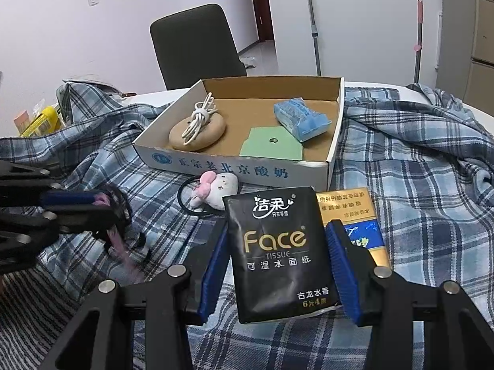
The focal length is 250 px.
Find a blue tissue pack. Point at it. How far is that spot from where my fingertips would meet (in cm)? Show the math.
Where the fingertips would meet: pixel (278, 229), depth ≈ 12.9 cm
Blue tissue pack: pixel (303, 117), depth ≈ 27.5 cm
Ahead = object depth − fingertip depth = 27.5 − 12.9 = 14.6 cm
Right of the fingertips ≈ 3.1 cm
Down from the fingertips ≈ -8.7 cm
Straight-line distance = √(ahead² + right² + down²) = √(14.6² + 3.1² + (-8.7)²) = 17.3 cm
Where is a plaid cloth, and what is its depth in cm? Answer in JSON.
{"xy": [456, 183], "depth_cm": 20.6}
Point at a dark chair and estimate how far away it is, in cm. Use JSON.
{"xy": [194, 44], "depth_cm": 97.1}
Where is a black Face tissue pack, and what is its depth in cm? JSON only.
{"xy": [277, 254], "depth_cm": 10.5}
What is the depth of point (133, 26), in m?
1.594
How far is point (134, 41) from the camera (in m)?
1.660
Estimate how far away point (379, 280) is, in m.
0.070
